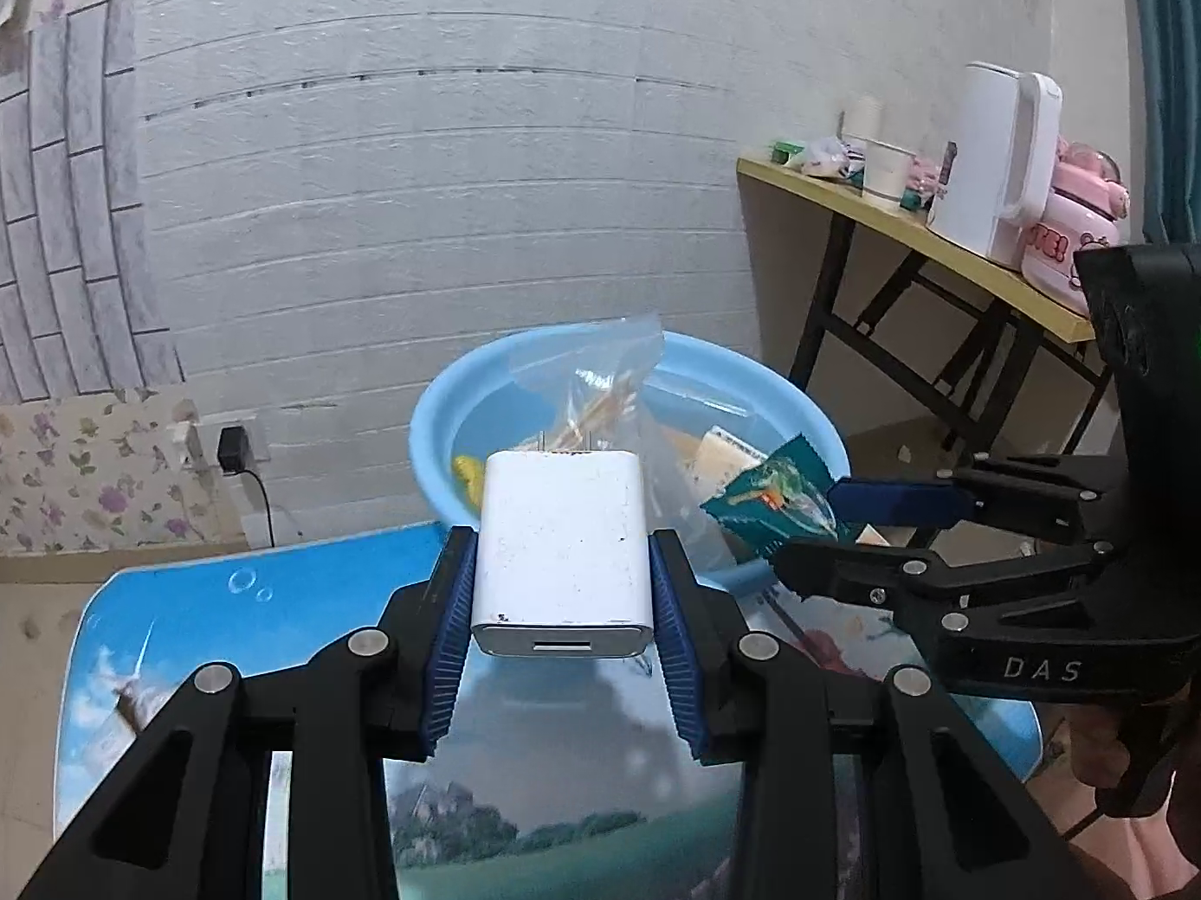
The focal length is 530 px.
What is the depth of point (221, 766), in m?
0.046
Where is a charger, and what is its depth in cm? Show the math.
Position in the image: (563, 573)
Edges: (477, 554), (648, 554)
Span in the image = 648 - 477 = 171 px
True span ≈ 3.6 cm
Depth = focal length × true span / span in the image = 530 × 3.6 / 171 = 11.2 cm
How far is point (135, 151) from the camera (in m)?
0.463
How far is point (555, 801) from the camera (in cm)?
19.4
